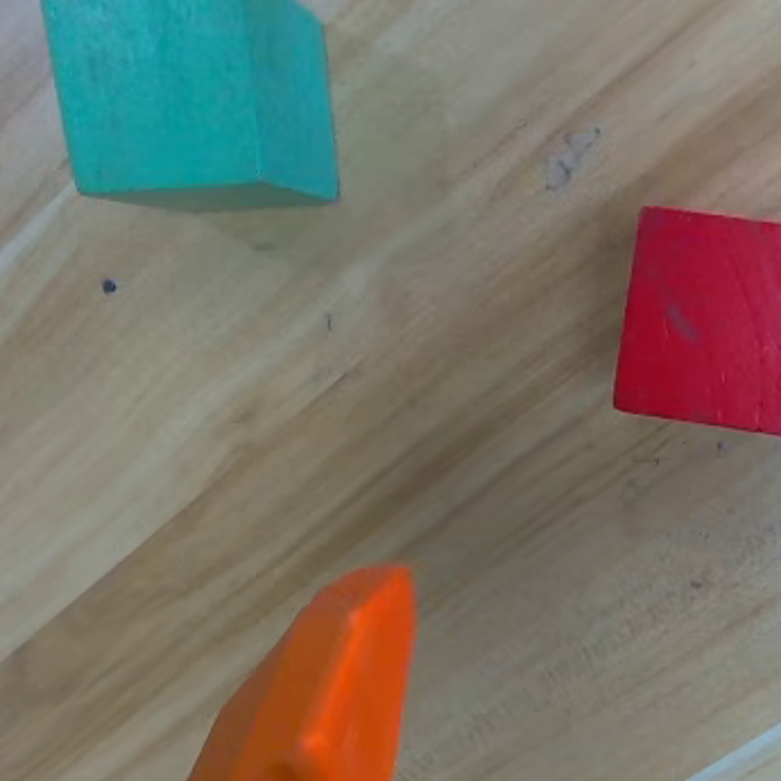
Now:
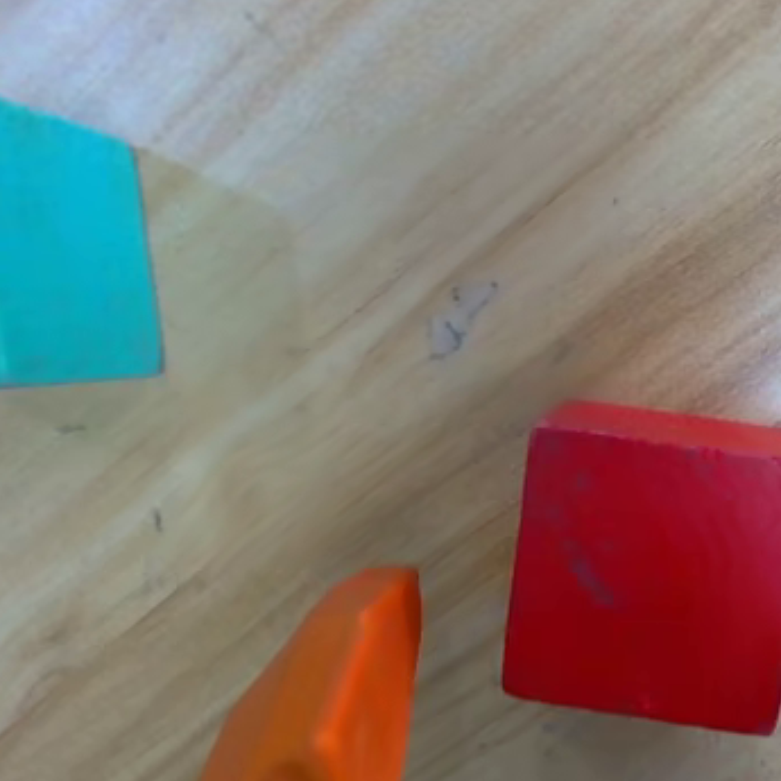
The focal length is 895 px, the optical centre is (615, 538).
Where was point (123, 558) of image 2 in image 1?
[300, 352]
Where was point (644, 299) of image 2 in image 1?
[711, 141]
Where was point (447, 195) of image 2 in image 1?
[562, 60]
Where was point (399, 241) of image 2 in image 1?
[525, 96]
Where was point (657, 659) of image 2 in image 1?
[726, 378]
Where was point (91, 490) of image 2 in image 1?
[277, 297]
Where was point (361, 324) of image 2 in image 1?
[493, 162]
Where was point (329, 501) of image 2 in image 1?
[464, 304]
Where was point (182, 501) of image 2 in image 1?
[348, 305]
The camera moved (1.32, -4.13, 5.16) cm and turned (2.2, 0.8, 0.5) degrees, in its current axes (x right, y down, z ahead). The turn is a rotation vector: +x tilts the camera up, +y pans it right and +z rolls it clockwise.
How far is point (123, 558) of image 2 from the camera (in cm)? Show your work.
Match in image 1: (300, 352)
Lens distortion: small
With the camera's turn undone = (300, 352) rotated by (-2.2, -0.8, -0.5) degrees = (287, 390)
Disparity in y = 390 - 558 = -168 px
Pixels from centre = 390 - 538 = -148 px
Depth = (focal length * move down - pixels from centre * move ahead) / disparity = (895 * (-4.13) - (-148) * 5.16) / (-168) = (-3696.35 - (-763.68)) / (-168) = -2932.67 / (-168) = 17.5 cm
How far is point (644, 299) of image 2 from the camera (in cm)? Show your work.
Match in image 1: (711, 141)
Lens distortion: small
With the camera's turn undone = (711, 141) rotated by (-2.2, -0.8, -0.5) degrees = (694, 181)
Disparity in y = 181 - 299 = -118 px
Pixels from centre = 181 - 538 = -357 px
Depth = (focal length * move down - pixels from centre * move ahead) / disparity = (895 * (-4.13) - (-357) * 5.16) / (-118) = (-3696.35 - (-1842.12)) / (-118) = -1854.23 / (-118) = 15.7 cm
